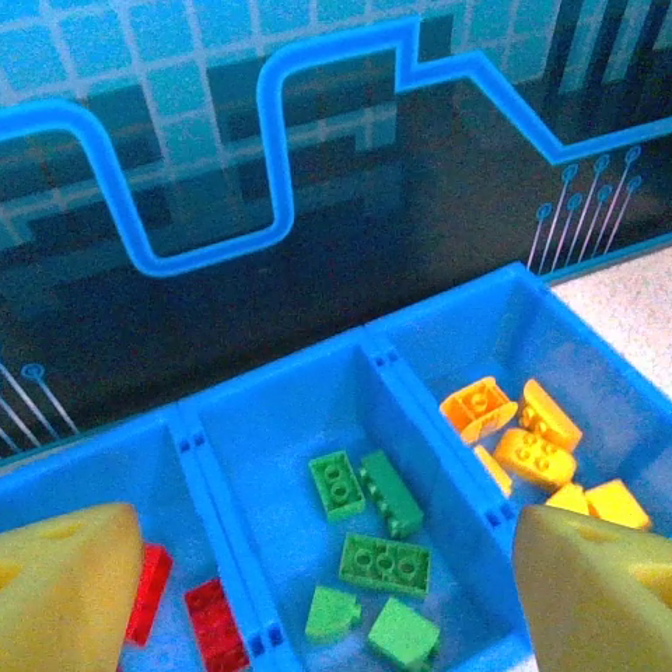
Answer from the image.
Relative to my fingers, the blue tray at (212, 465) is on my left.
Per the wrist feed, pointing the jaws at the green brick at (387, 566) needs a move down.
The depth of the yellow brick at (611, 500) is 40.3 cm.
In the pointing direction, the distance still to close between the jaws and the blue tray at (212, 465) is 21.2 cm.
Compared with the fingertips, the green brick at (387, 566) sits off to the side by 4.7 cm right.
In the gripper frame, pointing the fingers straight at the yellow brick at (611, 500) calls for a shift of 21.4 cm right and 22.0 cm down.
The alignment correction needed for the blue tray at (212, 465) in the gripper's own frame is 7.4 cm left and 16.7 cm down.
